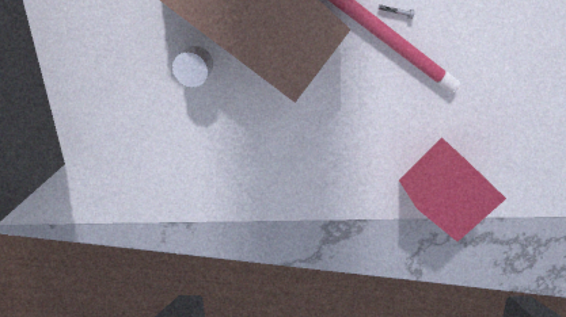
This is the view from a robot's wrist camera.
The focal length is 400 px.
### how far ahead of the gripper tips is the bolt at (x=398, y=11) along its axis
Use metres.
Approximately 0.193 metres.

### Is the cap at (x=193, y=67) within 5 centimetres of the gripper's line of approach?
No.

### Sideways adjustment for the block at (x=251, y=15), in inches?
From here, 1.7 inches left.

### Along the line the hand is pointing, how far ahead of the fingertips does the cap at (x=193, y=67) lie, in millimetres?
Around 162 millimetres to go.

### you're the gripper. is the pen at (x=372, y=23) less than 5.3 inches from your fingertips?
No.

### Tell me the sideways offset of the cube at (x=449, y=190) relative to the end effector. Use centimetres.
Best guess: 7.9 centimetres right.

